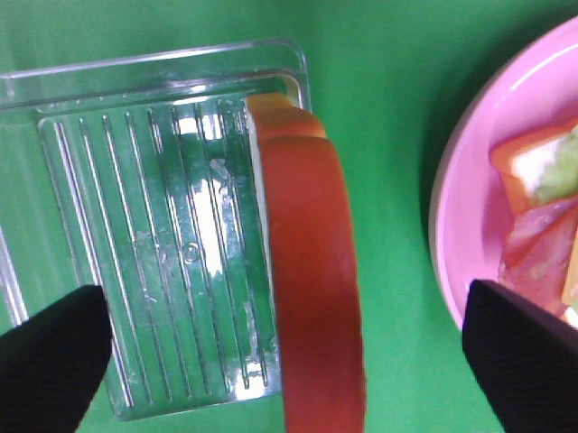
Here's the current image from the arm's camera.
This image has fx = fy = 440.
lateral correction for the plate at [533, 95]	right
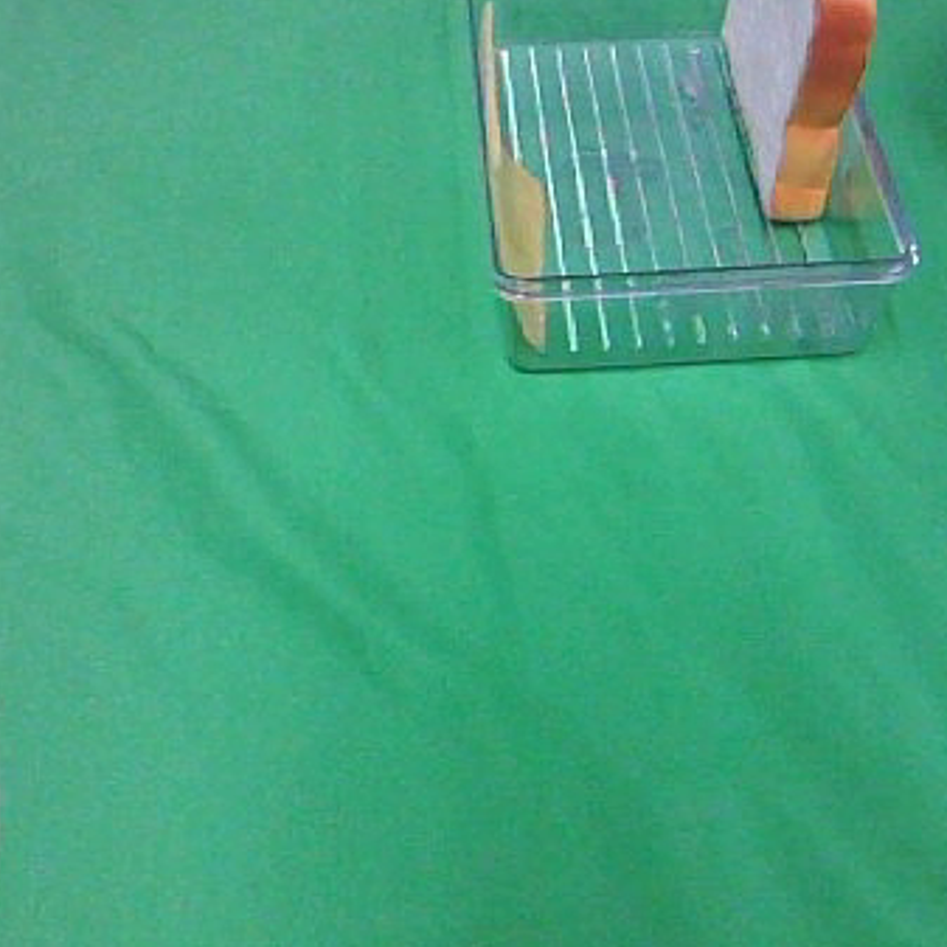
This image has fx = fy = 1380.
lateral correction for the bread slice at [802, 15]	right
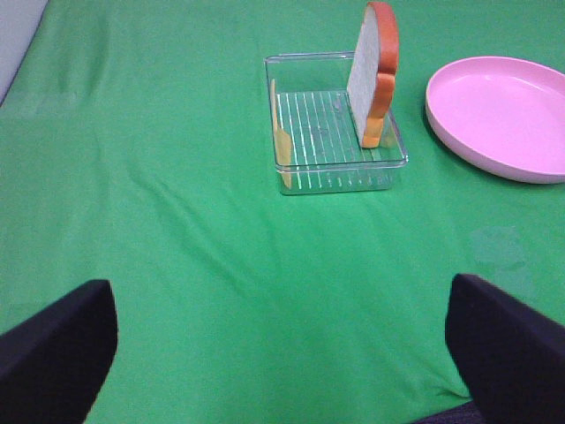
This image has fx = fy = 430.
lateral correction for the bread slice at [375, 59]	right
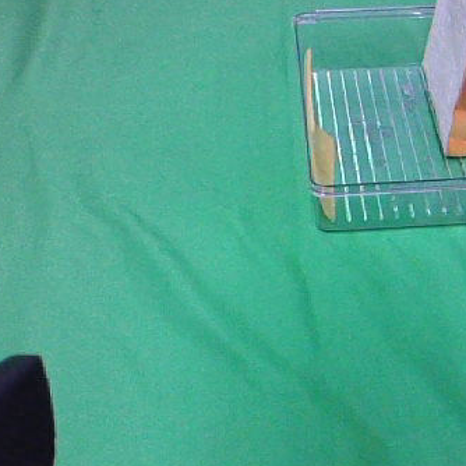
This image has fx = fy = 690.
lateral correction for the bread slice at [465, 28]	right
